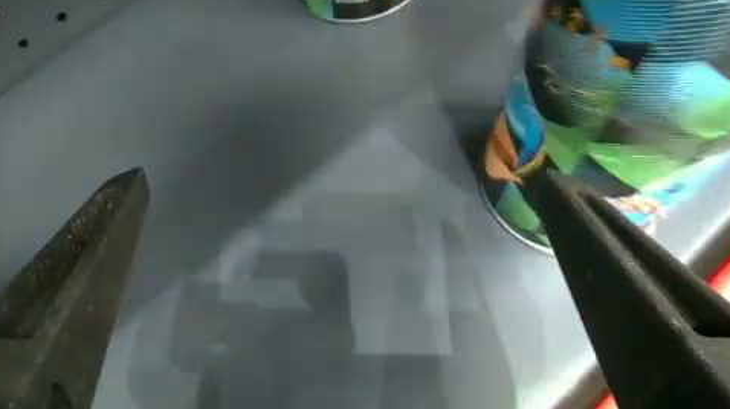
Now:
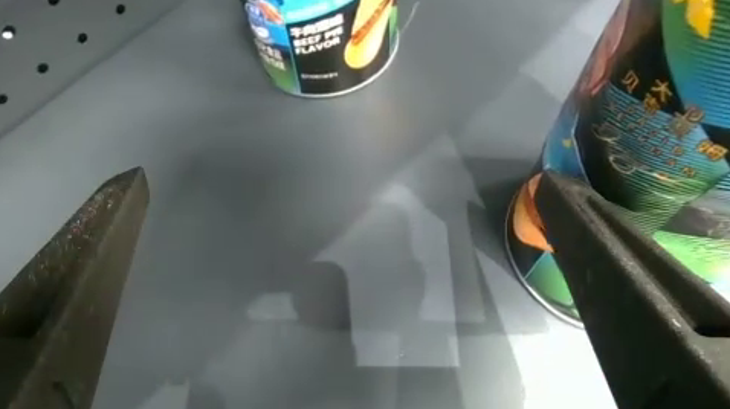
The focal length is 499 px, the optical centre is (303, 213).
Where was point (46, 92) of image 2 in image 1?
[100, 12]
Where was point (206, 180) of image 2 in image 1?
[245, 91]
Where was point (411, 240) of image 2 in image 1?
[426, 143]
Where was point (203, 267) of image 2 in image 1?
[242, 162]
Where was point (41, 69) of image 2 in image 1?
out of view
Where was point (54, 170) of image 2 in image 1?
[107, 80]
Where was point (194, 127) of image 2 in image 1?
[235, 46]
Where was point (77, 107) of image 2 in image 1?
[127, 27]
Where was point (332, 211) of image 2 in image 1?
[357, 118]
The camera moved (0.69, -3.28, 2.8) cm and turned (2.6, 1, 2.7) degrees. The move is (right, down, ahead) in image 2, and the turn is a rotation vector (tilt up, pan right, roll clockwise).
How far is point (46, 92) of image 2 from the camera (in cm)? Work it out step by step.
Same point in image 1: (100, 12)
Lens distortion: small
Without the rotation = (100, 12) rotated by (-2.6, -1, -2.7) degrees = (85, 46)
Disparity in y = 46 - 92 = -46 px
Pixels from centre = 46 - 213 = -167 px
Depth = (focal length × move down - pixels from centre × move ahead) / disparity = (499 × (-3.28) - (-167) × 2.8) / (-46) = (-1636.72 - (-467.6)) / (-46) = -1169.12 / (-46) = 25.4 cm
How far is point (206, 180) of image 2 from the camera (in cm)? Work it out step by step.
Same point in image 1: (245, 91)
Lens distortion: small
Without the rotation = (245, 91) rotated by (-2.6, -1, -2.7) degrees = (232, 118)
Disparity in y = 118 - 180 = -62 px
Pixels from centre = 118 - 213 = -95 px
Depth = (focal length × move down - pixels from centre × move ahead) / disparity = (499 × (-3.28) - (-95) × 2.8) / (-62) = (-1636.72 - (-266)) / (-62) = -1370.72 / (-62) = 22.1 cm
